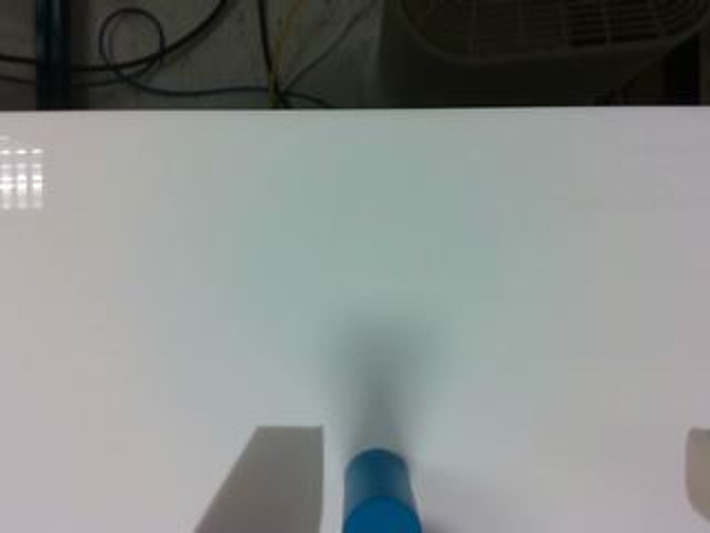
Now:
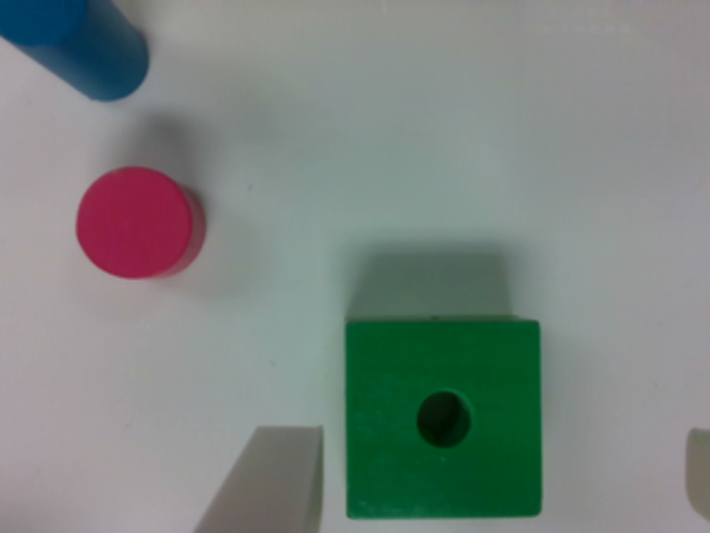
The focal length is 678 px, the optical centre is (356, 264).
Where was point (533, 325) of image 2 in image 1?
out of view
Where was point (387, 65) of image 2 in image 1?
[597, 483]
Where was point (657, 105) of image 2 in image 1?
out of view
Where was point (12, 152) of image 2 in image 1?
out of view
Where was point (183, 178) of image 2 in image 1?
out of view
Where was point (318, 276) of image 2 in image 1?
out of view
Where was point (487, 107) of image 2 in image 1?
[677, 516]
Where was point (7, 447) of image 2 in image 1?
out of view
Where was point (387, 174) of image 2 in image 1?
out of view
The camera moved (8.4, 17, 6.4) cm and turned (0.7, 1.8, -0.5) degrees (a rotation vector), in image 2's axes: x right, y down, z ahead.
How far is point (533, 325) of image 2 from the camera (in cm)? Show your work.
Same point in image 1: out of view, so can't triangulate
Depth ≈ 20.7 cm
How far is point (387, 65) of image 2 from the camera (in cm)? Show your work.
Same point in image 1: (597, 483)
Lens distortion: small
Corrected for the turn = (597, 483) rotated by (-0.7, -1.8, 0.5) degrees = (572, 492)
Shift in y = 492 - 65 = 427 px
Pixels from centre = 492 - 264 = 228 px
Depth = (focal length · move down - pixels from centre · move ahead) / shift = (678 · 17 - 228 · 6.4) / 427 = (11526 - 1459.2) / 427 = 10066.8 / 427 = 23.6 cm
